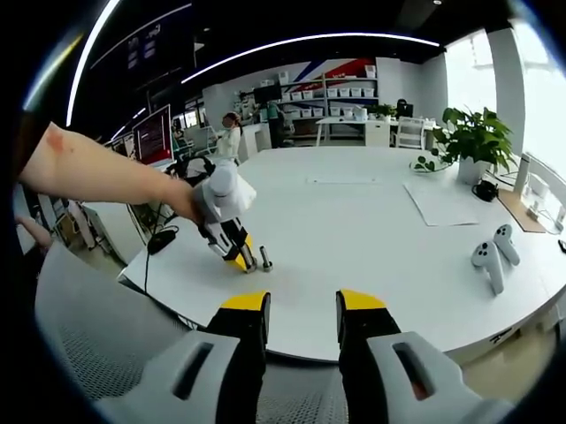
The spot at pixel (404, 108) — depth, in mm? 2843 millimetres.
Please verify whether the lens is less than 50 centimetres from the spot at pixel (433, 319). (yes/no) Yes.
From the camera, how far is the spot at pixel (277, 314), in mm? 274 millimetres.
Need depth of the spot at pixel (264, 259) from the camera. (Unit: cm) 34.5 centimetres.
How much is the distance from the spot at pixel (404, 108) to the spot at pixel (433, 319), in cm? 394.3 centimetres.
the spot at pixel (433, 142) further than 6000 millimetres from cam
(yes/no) No.
